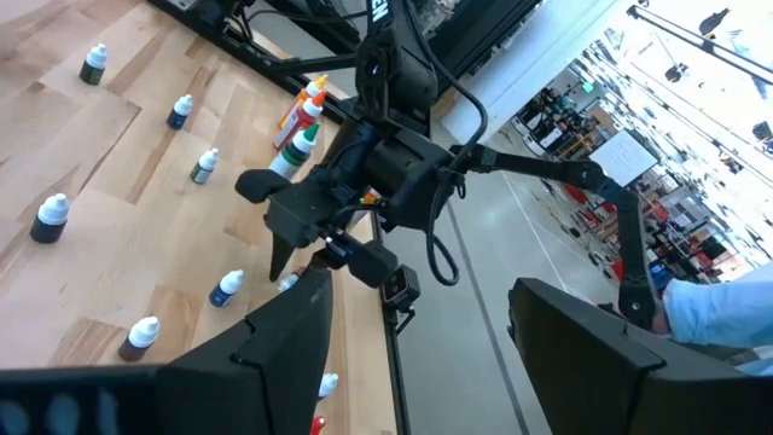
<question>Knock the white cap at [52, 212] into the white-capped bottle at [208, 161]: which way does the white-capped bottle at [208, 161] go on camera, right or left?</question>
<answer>Right</answer>
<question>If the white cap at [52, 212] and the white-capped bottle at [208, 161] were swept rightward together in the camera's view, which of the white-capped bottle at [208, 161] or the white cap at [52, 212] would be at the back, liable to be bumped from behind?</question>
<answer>The white cap</answer>
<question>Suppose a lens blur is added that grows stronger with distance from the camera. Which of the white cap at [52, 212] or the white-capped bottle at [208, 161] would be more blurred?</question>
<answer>The white-capped bottle</answer>
